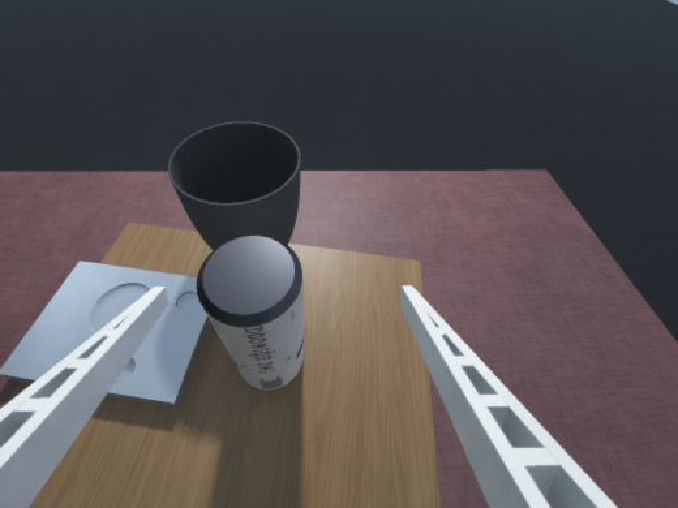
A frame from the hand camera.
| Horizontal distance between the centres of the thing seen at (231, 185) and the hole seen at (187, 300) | 8 centimetres |
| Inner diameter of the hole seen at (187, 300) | 2 centimetres |
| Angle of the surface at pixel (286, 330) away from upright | 0 degrees |
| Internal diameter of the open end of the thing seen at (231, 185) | 9 centimetres |
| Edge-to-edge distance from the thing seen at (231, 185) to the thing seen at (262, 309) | 4 centimetres |
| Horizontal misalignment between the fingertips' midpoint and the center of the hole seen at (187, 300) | 11 centimetres |
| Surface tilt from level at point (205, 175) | 86 degrees |
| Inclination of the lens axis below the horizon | 55 degrees |
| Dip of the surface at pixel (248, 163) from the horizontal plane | 85 degrees |
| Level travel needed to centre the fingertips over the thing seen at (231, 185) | 14 centimetres |
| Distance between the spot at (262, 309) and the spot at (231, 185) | 20 centimetres |
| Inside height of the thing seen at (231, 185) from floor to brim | 11 centimetres |
